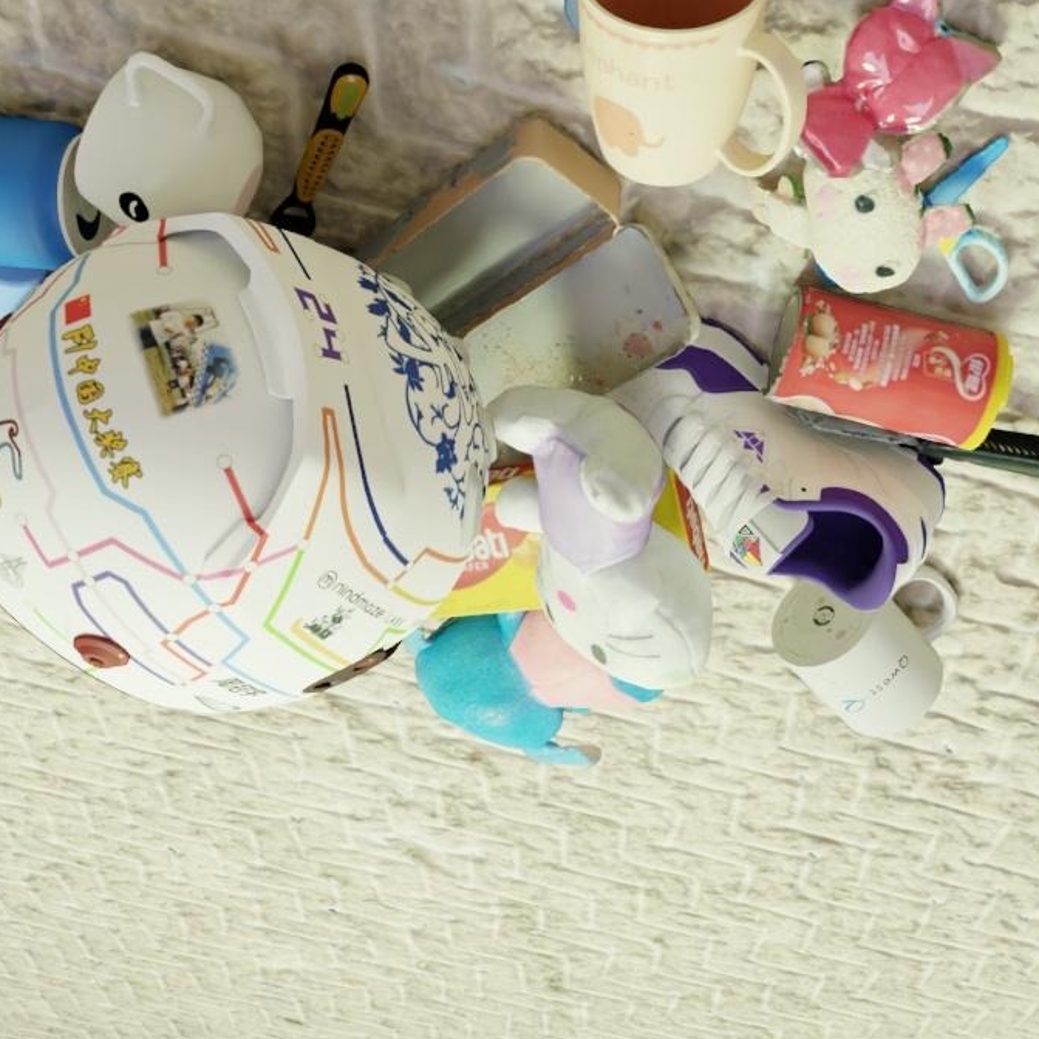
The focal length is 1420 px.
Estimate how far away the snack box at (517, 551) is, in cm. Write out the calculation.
Edge pixels: (451, 590), (711, 565)
Real size parallel to the image plane ≈ 17.3 cm
Size in pixels = √((711 − 451)² + (590 − 565)²) = 261 px
Depth = focal length × real size ÷ size in pixels = 1420 × 17.3 ÷ 261 = 94.1 cm
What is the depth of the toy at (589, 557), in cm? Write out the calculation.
Edge pixels: (539, 386), (675, 689)
Real size parallel to the image plane ≈ 19.2 cm
Size in pixels = √((675 − 539)² + (689 − 386)²) = 332 px
Depth = focal length × real size ÷ size in pixels = 1420 × 19.2 ÷ 332 = 82.1 cm
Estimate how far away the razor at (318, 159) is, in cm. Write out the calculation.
Edge pixels: (353, 62), (289, 230)
Real size parallel to the image plane ≈ 9.7 cm
Size in pixels = √((353 − 289)² + (230 − 62)²) = 180 px
Depth = focal length × real size ÷ size in pixels = 1420 × 9.7 ÷ 180 = 76.5 cm
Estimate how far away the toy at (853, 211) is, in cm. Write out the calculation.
Edge pixels: (752, 212), (947, 142)
Real size parallel to the image plane ≈ 10.4 cm
Size in pixels = √((947 − 752)² + (212 − 142)²) = 207 px
Depth = focal length × real size ÷ size in pixels = 1420 × 10.4 ÷ 207 = 71.3 cm
